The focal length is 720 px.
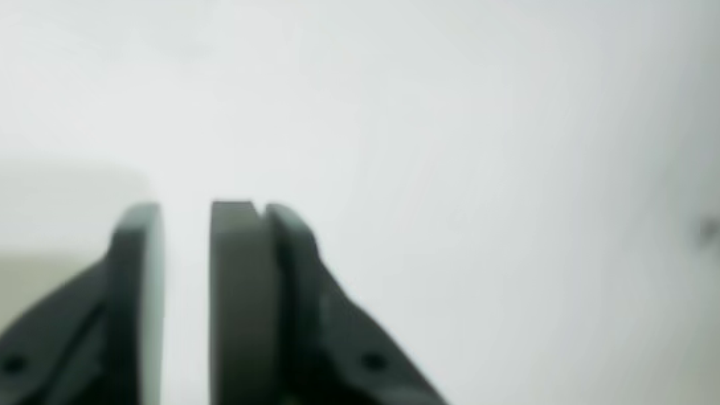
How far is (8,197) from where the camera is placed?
0.433 feet

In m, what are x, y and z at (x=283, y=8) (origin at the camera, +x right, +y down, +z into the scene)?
(-0.015, -0.037, 0.143)

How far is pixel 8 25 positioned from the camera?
0.131 meters

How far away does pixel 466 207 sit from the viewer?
0.155m

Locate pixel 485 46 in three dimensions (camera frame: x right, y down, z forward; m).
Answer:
(0.023, -0.030, 0.153)

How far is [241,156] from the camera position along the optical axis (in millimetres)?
142

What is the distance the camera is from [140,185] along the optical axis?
0.451 ft

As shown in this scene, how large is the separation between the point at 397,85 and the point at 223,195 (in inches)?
1.58

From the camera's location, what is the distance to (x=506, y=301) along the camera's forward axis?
158mm

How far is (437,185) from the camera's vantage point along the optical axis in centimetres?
15.3

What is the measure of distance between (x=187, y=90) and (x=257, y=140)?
1.7 centimetres

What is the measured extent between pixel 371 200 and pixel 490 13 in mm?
42

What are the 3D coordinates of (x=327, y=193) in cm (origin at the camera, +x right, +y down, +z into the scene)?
(-0.7, -0.2, 14.7)

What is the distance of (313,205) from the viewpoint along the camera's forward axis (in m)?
0.146

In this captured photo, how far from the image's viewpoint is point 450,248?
0.506ft

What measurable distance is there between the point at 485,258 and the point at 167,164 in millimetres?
68

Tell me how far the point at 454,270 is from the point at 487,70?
4.0 cm

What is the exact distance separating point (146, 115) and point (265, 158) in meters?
0.025
